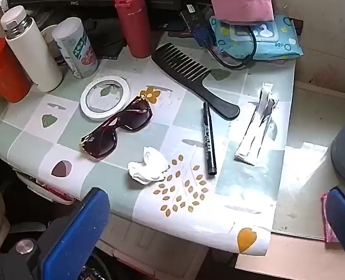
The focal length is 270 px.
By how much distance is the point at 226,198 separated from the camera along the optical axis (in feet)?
1.258

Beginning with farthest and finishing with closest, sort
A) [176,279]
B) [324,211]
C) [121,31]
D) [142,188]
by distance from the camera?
1. [121,31]
2. [176,279]
3. [324,211]
4. [142,188]

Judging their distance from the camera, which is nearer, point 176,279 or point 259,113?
point 259,113

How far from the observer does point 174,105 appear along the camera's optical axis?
48.1cm

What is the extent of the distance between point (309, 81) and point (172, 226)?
54.9 cm

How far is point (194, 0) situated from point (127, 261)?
575mm

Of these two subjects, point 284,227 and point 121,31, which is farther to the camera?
point 121,31

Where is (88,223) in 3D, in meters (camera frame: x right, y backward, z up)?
(-0.035, -0.101, -0.034)

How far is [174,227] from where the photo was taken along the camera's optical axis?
0.368m

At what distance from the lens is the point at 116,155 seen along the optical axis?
0.449m

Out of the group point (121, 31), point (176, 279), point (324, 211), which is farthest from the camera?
point (121, 31)

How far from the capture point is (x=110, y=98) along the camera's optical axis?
1.680ft

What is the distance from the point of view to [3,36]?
49.2 cm

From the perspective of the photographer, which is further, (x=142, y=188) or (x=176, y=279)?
(x=176, y=279)

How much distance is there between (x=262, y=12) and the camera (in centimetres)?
38.9

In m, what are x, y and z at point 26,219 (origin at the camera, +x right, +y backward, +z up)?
(-0.741, -1.154, -0.403)

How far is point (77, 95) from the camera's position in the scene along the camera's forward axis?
20.88 inches

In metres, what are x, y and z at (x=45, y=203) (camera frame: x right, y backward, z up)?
(-0.634, -1.196, -0.321)

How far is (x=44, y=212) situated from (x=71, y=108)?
89.1cm

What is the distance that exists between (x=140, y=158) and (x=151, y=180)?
52 millimetres

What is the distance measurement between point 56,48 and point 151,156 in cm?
37.1

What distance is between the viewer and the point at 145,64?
21.44 inches

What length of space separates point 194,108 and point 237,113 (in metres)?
0.077
